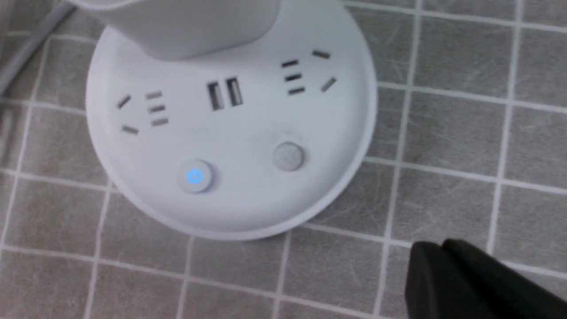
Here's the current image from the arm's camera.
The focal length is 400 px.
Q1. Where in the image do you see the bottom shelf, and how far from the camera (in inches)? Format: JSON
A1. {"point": null, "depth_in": null}

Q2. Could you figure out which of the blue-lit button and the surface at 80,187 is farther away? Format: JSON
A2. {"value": "surface at 80,187"}

